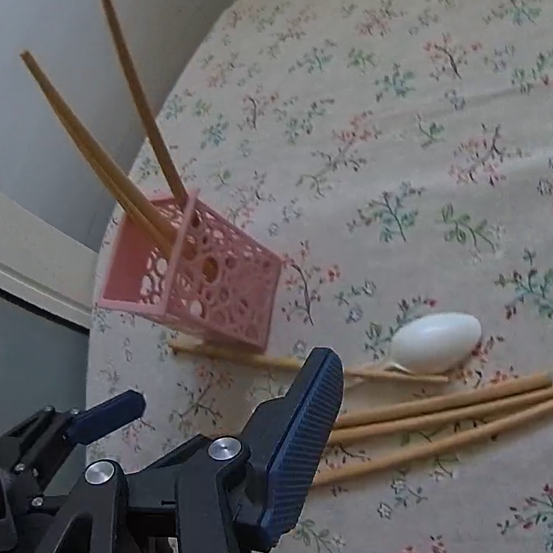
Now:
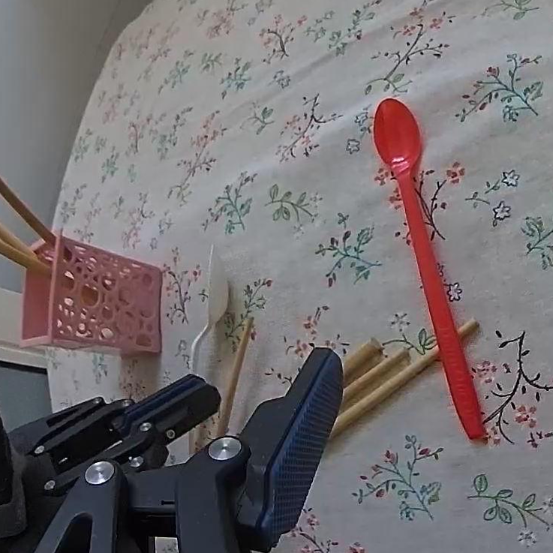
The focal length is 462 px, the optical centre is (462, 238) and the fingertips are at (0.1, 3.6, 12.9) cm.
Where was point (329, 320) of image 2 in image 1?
[502, 351]
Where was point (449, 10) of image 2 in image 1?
out of view
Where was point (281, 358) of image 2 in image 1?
[439, 380]
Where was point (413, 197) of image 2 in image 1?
out of view
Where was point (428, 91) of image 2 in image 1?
out of view
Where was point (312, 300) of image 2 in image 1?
[484, 328]
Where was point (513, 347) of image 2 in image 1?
out of view
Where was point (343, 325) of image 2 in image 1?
[518, 358]
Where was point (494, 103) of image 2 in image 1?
out of view
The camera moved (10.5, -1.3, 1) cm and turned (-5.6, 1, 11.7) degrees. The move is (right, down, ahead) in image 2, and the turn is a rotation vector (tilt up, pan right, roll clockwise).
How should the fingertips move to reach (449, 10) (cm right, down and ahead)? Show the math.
Match in image 1: out of view, so can't triangulate
Estimated depth ≈ 28.8 cm
Right of the camera ≈ -0.9 cm
Down from the camera ≈ -15.6 cm
Offset = (right, down, depth) - fingertips = (-0.9, -15.6, 28.8) - (0.1, 3.6, 12.9) = (-1.0, -19.2, 15.9) cm
Is that point where the fingertips would close? no
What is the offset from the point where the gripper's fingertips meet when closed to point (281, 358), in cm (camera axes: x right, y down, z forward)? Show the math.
Match in image 1: (439, 380)
Lens distortion: too large to triangulate
Estimated depth ≈ 25.6 cm
Right of the camera ≈ -10.9 cm
Down from the camera ≈ 7.2 cm
Offset = (right, down, depth) - fingertips = (-10.9, 7.2, 25.6) - (0.1, 3.6, 12.9) = (-11.0, 3.6, 12.7) cm
Is that point where the fingertips would close? no
